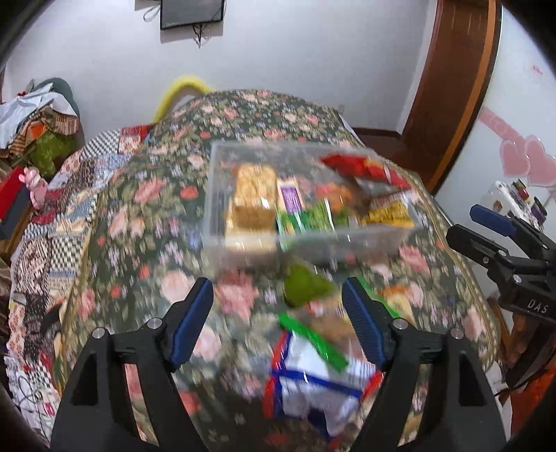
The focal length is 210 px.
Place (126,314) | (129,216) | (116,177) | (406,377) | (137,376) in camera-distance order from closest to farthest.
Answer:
(406,377), (137,376), (126,314), (129,216), (116,177)

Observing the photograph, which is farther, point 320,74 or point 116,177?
point 320,74

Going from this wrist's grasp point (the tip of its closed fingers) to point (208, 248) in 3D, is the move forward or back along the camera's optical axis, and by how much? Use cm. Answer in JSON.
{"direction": "forward", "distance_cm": 5.5}

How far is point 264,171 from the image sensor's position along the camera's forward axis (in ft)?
0.810

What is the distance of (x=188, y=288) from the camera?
0.221m

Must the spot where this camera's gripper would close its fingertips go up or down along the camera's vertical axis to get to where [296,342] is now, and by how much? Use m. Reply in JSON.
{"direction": "down", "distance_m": 0.067}

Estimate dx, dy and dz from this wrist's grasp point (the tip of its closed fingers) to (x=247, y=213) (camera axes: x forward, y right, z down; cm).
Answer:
(8.7, -3.2, -4.6)

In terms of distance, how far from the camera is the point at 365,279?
0.253 m

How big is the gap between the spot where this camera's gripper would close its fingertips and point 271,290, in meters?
0.112

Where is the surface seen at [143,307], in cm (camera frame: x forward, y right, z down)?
(19.1, -15.1, 9.2)

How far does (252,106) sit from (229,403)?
2.452ft

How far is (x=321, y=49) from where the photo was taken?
1200 millimetres

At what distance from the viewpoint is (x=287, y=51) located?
116.8cm

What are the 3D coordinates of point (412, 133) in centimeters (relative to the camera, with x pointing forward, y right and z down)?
(181.3, 142.8, -98.0)

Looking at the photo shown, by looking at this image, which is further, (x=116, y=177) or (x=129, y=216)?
(x=116, y=177)

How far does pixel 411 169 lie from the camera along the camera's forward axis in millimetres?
1929

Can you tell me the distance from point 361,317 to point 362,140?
2.137 meters

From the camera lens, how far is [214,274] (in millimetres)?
239

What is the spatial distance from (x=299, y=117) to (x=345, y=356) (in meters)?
0.674

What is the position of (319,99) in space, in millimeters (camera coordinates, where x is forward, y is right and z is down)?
(1566, 343, -1059)

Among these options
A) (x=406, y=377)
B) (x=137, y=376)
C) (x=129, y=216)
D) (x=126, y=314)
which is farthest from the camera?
(x=129, y=216)

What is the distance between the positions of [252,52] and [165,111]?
2.445 ft

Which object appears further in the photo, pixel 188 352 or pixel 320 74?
pixel 320 74

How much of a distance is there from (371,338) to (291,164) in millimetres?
282

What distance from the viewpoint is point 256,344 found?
0.190 meters

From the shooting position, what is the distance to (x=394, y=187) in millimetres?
248

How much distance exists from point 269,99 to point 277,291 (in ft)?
2.270
